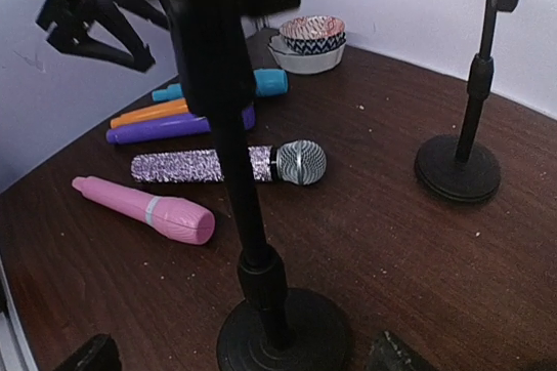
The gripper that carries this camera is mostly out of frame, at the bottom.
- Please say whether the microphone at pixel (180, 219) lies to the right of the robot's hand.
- no
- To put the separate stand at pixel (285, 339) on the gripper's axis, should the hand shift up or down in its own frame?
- down
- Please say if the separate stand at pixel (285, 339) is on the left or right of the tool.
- right
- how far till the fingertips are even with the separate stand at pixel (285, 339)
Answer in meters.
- 0.102 meters
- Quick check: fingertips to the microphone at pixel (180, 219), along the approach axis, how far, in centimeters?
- 22.8 centimeters
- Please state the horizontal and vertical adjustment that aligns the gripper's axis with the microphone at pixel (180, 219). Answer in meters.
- left 0.058 meters, down 0.095 meters
